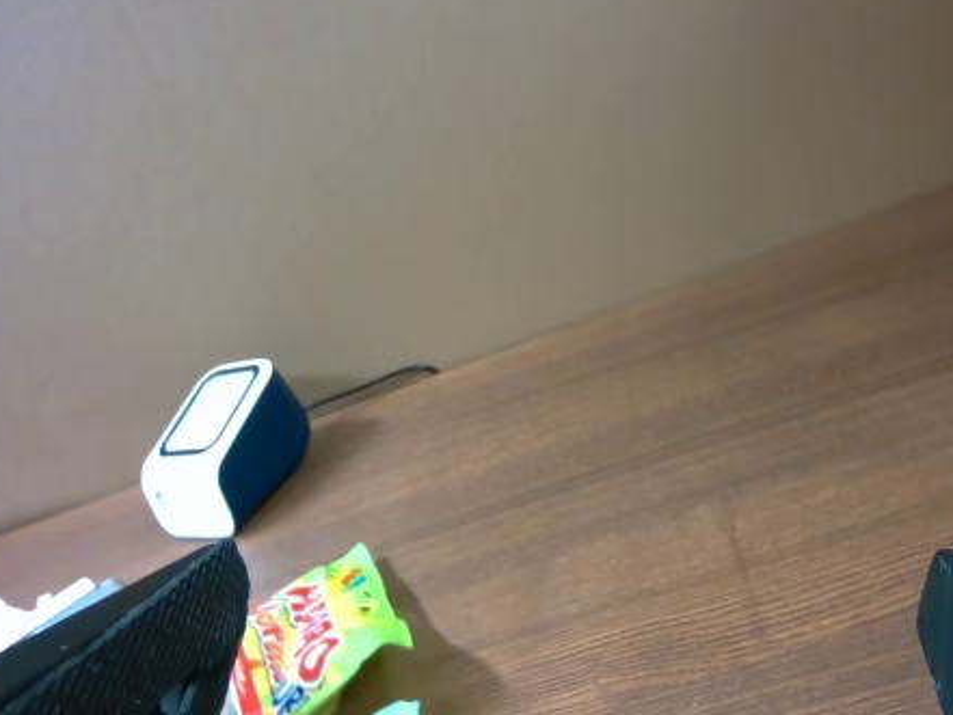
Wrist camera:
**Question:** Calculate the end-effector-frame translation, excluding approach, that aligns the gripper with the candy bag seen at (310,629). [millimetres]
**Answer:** 137 to the left and 211 down

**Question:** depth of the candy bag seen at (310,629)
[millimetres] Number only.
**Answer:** 346

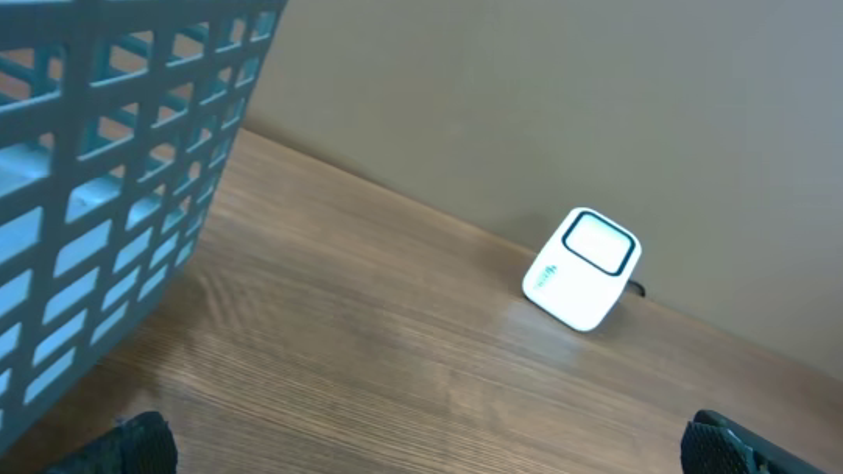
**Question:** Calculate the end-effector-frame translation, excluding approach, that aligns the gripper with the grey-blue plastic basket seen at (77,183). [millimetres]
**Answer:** 104 to the left and 28 up

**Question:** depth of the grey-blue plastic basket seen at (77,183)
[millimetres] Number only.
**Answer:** 147

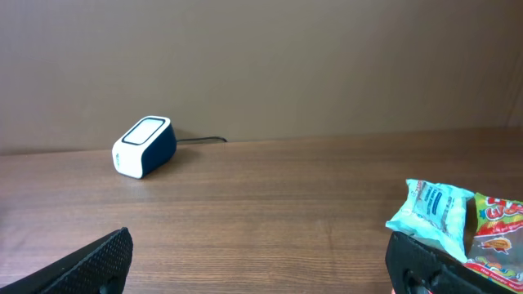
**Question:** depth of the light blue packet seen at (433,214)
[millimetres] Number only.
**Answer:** 328

